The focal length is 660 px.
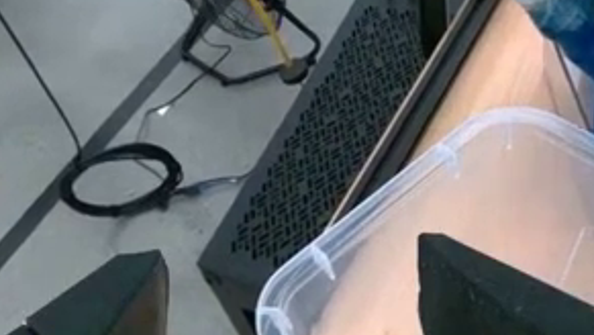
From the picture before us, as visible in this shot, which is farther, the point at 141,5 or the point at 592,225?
the point at 141,5

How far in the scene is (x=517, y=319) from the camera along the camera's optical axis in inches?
3.08

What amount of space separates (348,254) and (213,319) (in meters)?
1.158

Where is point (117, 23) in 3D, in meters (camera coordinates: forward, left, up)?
(2.231, 0.629, 0.501)

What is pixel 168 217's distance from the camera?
1636 millimetres

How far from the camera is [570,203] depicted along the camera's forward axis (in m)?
0.361

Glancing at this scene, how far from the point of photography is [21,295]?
1.573 m

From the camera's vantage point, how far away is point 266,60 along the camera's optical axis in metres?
1.926

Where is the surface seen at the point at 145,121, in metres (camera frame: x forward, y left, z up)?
(1.883, 0.443, 0.134)

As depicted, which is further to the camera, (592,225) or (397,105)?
(397,105)

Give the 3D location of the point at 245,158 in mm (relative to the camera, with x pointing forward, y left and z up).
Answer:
(1709, 138, 25)

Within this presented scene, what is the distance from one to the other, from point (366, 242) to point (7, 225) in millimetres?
1630

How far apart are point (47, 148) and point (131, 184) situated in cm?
38.8

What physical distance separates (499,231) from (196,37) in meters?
1.763

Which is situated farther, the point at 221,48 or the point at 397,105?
the point at 221,48

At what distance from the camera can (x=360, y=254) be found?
0.335 meters

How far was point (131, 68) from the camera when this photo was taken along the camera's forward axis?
205.3cm

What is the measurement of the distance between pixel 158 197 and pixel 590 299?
133.3cm

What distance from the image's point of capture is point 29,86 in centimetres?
210.4

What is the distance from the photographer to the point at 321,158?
91.5cm

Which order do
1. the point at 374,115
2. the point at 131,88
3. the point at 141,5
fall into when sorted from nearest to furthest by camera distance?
the point at 374,115 < the point at 131,88 < the point at 141,5

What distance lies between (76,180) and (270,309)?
153.6cm

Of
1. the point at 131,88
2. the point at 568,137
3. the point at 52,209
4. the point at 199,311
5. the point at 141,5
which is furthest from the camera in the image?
the point at 141,5
